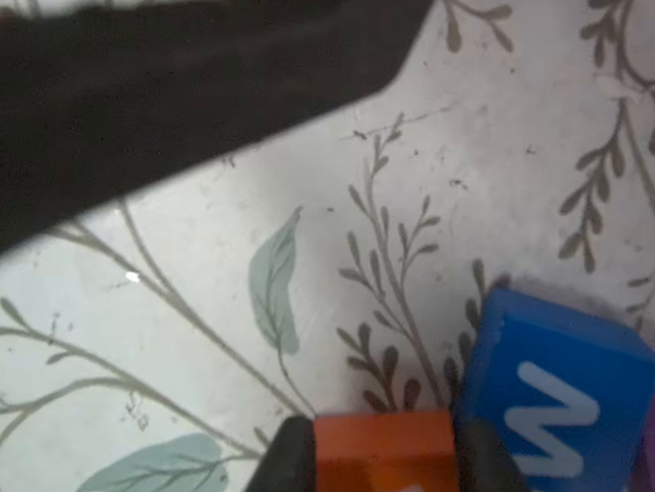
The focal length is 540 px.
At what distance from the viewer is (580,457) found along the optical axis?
10.3 cm

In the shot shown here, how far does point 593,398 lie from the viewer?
0.100 m

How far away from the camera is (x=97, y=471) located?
0.136 meters

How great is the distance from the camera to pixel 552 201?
0.353 ft

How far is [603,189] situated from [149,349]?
0.102m

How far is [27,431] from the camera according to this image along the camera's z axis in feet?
0.447

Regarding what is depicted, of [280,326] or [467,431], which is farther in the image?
[280,326]

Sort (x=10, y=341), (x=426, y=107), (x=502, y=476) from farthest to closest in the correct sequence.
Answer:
(x=10, y=341) > (x=426, y=107) > (x=502, y=476)

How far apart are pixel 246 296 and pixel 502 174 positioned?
5.9cm

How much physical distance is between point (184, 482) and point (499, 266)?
0.269 feet

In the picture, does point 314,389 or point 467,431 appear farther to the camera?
point 314,389

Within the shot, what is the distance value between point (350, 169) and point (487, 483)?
58 mm

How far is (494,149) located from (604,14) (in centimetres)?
3.3

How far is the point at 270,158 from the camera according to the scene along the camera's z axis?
0.375ft

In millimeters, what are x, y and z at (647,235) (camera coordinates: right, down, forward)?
(66, -2, 106)

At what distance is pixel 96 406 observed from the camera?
13.3 centimetres

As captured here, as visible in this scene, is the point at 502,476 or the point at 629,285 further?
the point at 629,285

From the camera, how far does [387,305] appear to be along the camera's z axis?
0.118 m

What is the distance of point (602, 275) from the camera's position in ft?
0.359

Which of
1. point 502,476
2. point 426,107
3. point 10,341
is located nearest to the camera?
point 502,476

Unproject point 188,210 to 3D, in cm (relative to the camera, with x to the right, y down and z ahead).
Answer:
(-2.9, -0.8, 11.9)

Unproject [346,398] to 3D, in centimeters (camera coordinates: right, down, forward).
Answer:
(0.5, 2.9, 12.3)

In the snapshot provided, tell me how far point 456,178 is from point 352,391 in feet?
0.158
